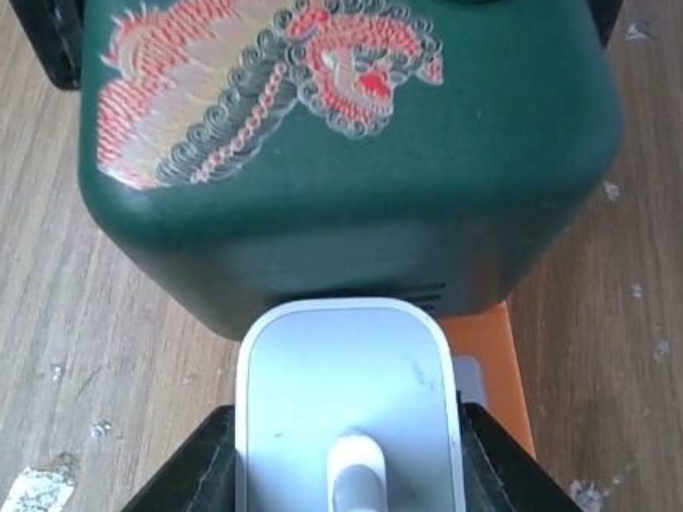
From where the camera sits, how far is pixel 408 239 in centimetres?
6.6

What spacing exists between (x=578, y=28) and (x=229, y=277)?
4.7 centimetres

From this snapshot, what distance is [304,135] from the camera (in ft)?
0.198

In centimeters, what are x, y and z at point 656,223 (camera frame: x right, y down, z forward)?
(8.2, -0.9, 16.2)

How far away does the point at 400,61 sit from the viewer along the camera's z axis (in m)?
0.062

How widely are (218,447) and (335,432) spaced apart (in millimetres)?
14

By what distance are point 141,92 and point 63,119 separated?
128 mm

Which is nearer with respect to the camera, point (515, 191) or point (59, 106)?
point (515, 191)

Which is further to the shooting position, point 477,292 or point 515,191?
point 477,292

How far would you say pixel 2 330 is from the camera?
0.156 m

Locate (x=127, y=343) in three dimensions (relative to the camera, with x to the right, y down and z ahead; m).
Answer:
(-0.052, 0.021, 0.154)

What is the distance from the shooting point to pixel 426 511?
7.5 centimetres

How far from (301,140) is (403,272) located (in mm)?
24

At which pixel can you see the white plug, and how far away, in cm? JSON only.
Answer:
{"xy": [347, 392], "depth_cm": 7.9}

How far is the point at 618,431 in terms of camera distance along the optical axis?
14.6cm

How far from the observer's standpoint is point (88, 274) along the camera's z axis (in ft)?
0.525

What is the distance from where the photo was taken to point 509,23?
0.064 meters

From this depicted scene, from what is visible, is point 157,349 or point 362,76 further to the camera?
point 157,349
